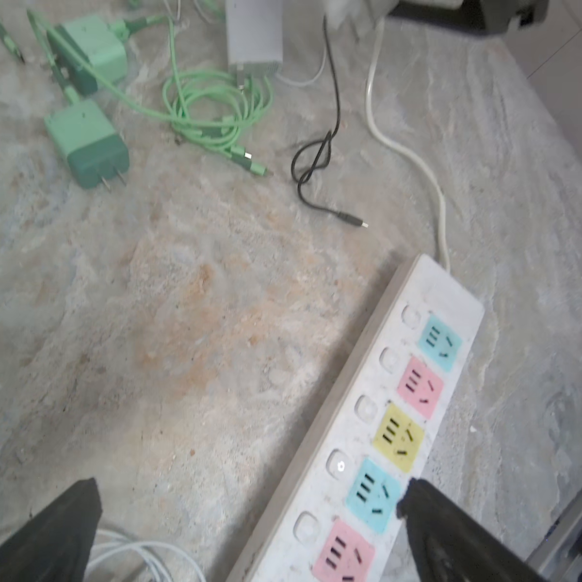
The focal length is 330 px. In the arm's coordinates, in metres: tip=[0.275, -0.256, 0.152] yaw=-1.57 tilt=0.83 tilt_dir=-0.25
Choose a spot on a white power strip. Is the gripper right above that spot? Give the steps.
White power strip: pixel (323, 534)
Going straight down, the gripper lands at: (193, 459)
Gap right in the image ≈ 0.081 m
Gap up in the image ≈ -0.042 m
Image right, in the arm's axes = (cos(yaw), sin(yaw)) = (cos(-1.57), sin(-1.57)) = (0.001, -1.000)
Image up, in the arm's axes = (-sin(yaw), cos(yaw)) = (1.000, 0.001)
Move = gap right · image right + gap up · image up = 0.081 · (0.001, -1.000) + (-0.042) · (1.000, 0.001) = (-0.042, -0.081) m
New position = tip + move = (0.275, -0.256) + (-0.042, -0.081) = (0.233, -0.337) m
Distance to move = √((-0.042)² + (-0.081)²) = 0.091 m
Lined up (within 0.02 m)? 0.091 ≥ 0.02, so no
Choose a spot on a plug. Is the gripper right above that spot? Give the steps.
Plug: pixel (88, 140)
Going straight down, the gripper lands at: (193, 459)
Gap right in the image ≈ -0.090 m
Gap up in the image ≈ 0.202 m
Image right, in the arm's axes = (cos(yaw), sin(yaw)) = (cos(-1.57), sin(-1.57)) = (0.001, -1.000)
Image up, in the arm's axes = (-sin(yaw), cos(yaw)) = (1.000, 0.001)
Move = gap right · image right + gap up · image up = -0.090 · (0.001, -1.000) + 0.202 · (1.000, 0.001) = (0.202, 0.090) m
New position = tip + move = (0.275, -0.256) + (0.202, 0.090) = (0.477, -0.166) m
Distance to move = √(0.202² + 0.090²) = 0.221 m
Lined up (within 0.02 m)? 0.221 ≥ 0.02, so no
